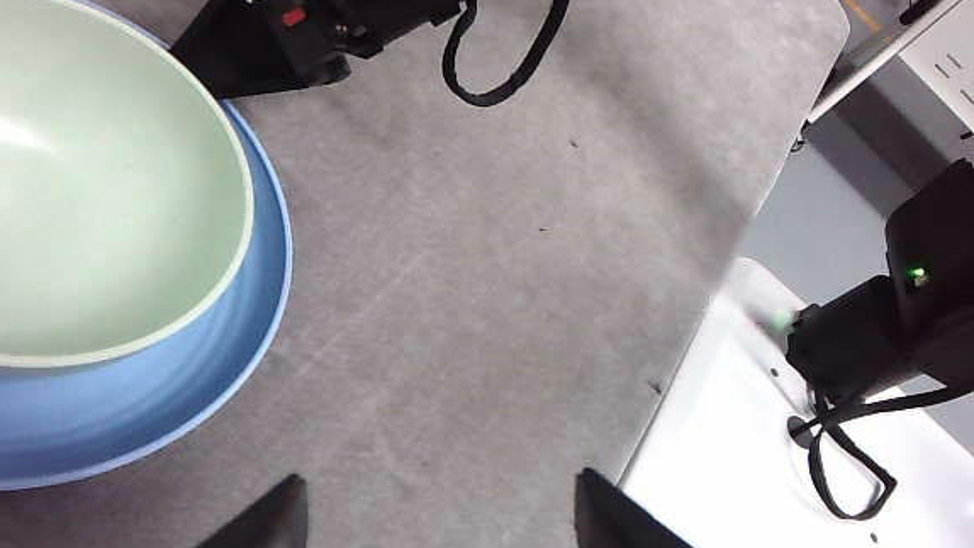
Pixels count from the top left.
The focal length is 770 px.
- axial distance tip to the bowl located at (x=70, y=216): 7.0 in
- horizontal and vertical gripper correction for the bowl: left by 5.5 in; up by 0.1 in
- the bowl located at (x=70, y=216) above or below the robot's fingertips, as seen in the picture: above
